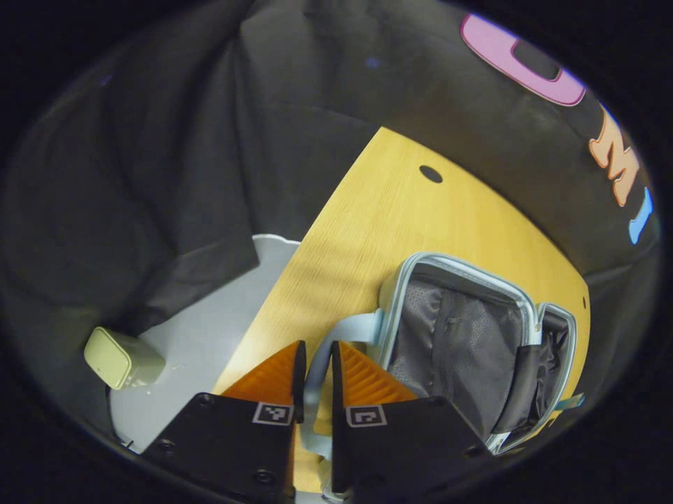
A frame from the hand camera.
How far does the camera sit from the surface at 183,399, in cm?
roughly 55.9 cm

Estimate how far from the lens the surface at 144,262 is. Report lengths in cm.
roughly 52.7 cm

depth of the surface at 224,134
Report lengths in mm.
roughly 437 mm

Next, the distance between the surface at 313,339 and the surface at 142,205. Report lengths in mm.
roughly 568 mm

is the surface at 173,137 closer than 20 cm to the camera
no

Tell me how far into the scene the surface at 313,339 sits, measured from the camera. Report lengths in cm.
roughly 19.9 cm

